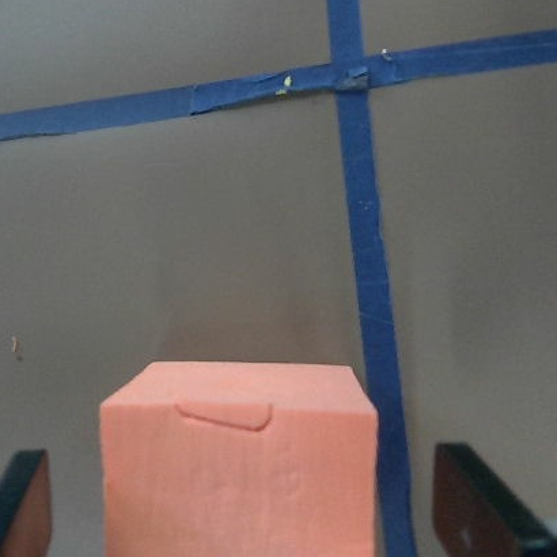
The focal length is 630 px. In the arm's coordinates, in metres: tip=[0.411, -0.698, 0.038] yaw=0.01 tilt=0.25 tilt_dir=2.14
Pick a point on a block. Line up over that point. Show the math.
Block: at (239, 472)
Spot straight below the gripper: (237, 461)
Offset right in the image ~ 0.003 m
Offset up in the image ~ 0.005 m
Image right, in the arm's axes = (cos(yaw), sin(yaw)) = (cos(0.01), sin(0.01)) = (1.000, 0.010)
Image up, in the arm's axes = (-sin(yaw), cos(yaw)) = (-0.010, 1.000)
Move = offset right * image right + offset up * image up = 0.003 * (1.000, 0.010) + 0.005 * (-0.010, 1.000) = (0.003, 0.005) m
New position = tip + move = (0.411, -0.698) + (0.003, 0.005) = (0.414, -0.693) m
Length of the move = sqrt(0.003**2 + 0.005**2) = 0.006 m
Lined up to begin with (within 0.02 m)? 0.006 < 0.02, so yes
